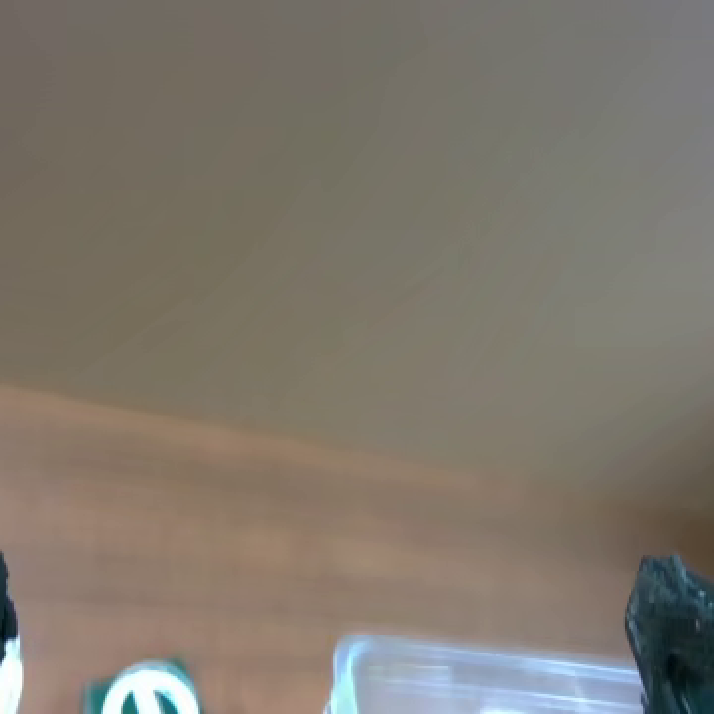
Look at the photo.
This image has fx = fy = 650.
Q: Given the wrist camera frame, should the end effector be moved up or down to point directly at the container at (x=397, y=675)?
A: down
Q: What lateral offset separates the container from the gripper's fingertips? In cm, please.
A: 5 centimetres to the right
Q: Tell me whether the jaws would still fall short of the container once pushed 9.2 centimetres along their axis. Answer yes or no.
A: yes
